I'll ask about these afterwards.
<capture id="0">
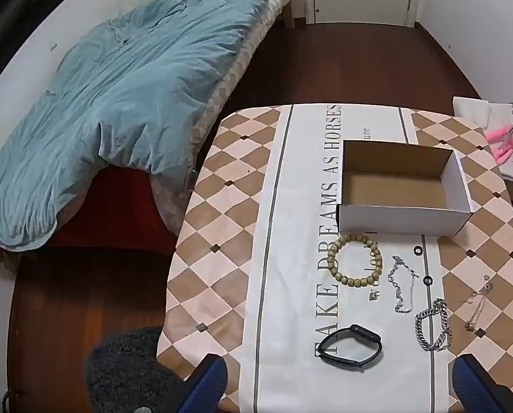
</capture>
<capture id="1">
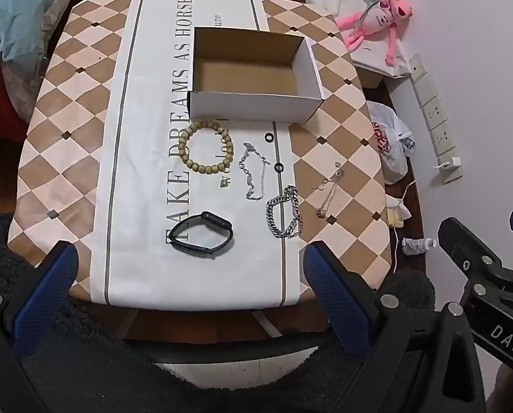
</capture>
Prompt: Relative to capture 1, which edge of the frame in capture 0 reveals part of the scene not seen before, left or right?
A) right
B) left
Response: B) left

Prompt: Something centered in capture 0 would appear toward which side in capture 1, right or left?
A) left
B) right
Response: A) left

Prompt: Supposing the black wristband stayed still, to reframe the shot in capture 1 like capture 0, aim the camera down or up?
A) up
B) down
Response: A) up

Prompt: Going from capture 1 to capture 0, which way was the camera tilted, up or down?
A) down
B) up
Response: B) up

